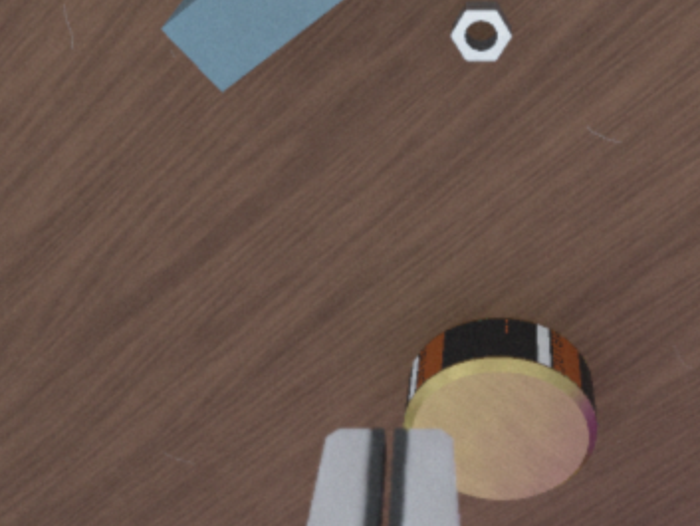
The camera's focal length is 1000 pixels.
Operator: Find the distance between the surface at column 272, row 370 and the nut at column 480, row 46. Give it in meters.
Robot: 0.193 meters
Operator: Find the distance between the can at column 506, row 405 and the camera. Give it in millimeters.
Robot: 428 millimeters
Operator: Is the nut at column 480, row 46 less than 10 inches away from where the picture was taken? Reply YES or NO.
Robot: NO
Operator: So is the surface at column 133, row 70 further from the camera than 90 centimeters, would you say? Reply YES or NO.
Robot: NO
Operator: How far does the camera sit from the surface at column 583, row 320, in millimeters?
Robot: 441 millimeters
